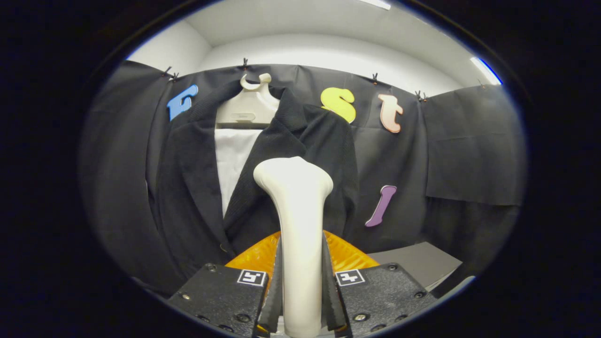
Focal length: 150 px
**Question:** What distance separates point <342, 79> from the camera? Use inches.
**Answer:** 28.4

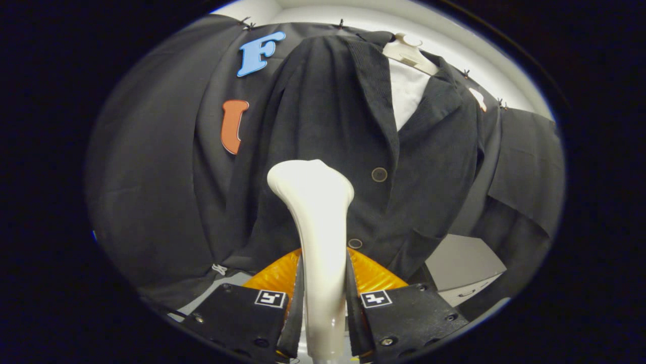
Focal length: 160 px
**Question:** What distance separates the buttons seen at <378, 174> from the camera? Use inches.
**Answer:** 8.1

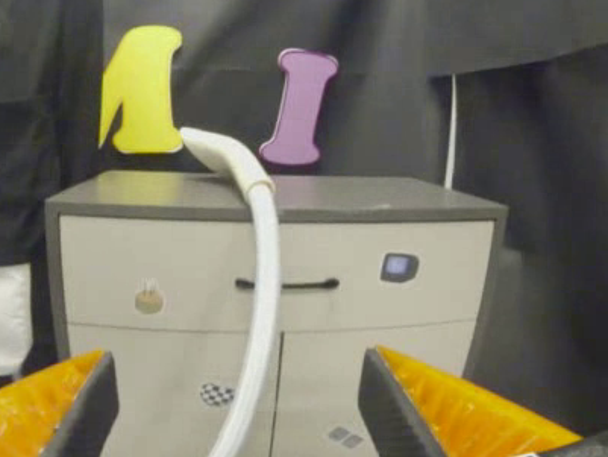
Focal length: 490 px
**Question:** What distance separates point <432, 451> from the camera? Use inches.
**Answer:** 3.8

